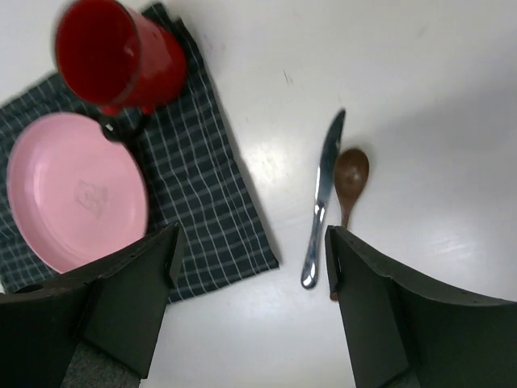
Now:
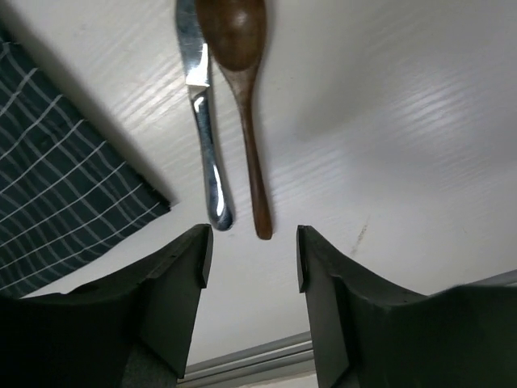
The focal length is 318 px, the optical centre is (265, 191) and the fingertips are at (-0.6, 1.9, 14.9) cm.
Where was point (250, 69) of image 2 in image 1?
[353, 199]
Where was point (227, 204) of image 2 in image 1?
[316, 272]
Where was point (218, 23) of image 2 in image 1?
[345, 176]
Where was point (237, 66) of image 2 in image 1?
[347, 196]
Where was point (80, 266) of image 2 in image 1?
[198, 294]
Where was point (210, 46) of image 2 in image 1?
[336, 185]
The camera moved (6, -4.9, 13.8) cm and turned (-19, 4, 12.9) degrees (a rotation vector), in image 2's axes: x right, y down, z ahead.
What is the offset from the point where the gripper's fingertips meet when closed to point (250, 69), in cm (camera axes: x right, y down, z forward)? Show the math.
Match in image 1: (353, 199)
Lens distortion: small
Corrected for the turn = (353, 199) rotated by (19, -4, -12.9) degrees = (321, 73)
Shift in x = 321 - 250 = 71 px
Pixels from centre = 321 - 265 = 56 px
Depth = (focal length * move right - pixels from centre * move ahead) / shift = (318 * 6 - 56 * 13.8) / 71 = (1908 - 772.8) / 71 = 1135.2 / 71 = 16.0 cm
Right of the camera = (x - centre x) * depth / focal length = (250 - 265) * 16.0 / 318 = -0.8 cm
Down from the camera = (y - centre y) * depth / focal length = (69 - 191) * 16.0 / 318 = -6.1 cm
Offset = (right, down, depth) - fingertips = (-0.8, -6.1, 16.0) - (-0.6, 1.9, 14.9) = (-0.2, -8.0, 1.1) cm
Would the fingertips close on that exact spot? no
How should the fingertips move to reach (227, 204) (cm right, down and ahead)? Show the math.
Match in image 1: (316, 272)
Lens distortion: small
Corrected for the turn = (316, 272) rotated by (19, -4, -12.9) degrees = (297, 155)
Shift in x = 297 - 227 = 70 px
Pixels from centre = 297 - 265 = 32 px
Depth = (focal length * move right - pixels from centre * move ahead) / shift = (318 * 6 - 32 * 13.8) / 70 = (1908 - 441.6) / 70 = 1466.4 / 70 = 20.9 cm
Right of the camera = (x - centre x) * depth / focal length = (227 - 265) * 20.9 / 318 = -2.5 cm
Down from the camera = (y - centre y) * depth / focal length = (204 - 191) * 20.9 / 318 = 0.9 cm
Offset = (right, down, depth) - fingertips = (-2.5, 0.9, 20.9) - (-0.6, 1.9, 14.9) = (-1.9, -1.0, 6.0) cm
Would the fingertips close on that exact spot? no
